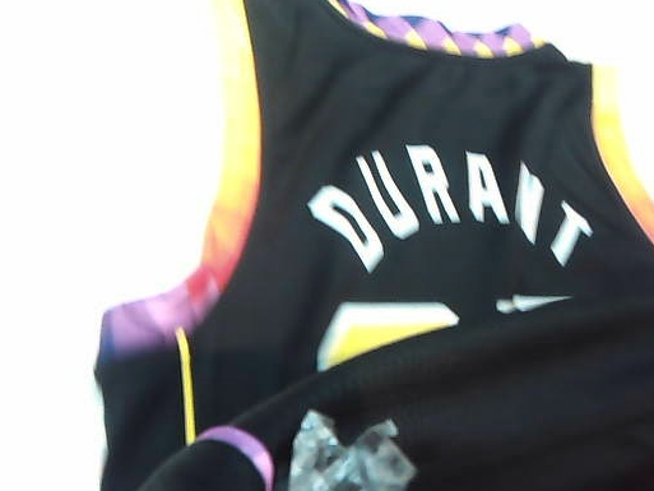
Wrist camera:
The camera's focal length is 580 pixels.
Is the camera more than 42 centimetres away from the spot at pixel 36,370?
Nope
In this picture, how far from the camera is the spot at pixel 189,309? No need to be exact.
24 centimetres
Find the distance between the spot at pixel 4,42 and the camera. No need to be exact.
27 centimetres
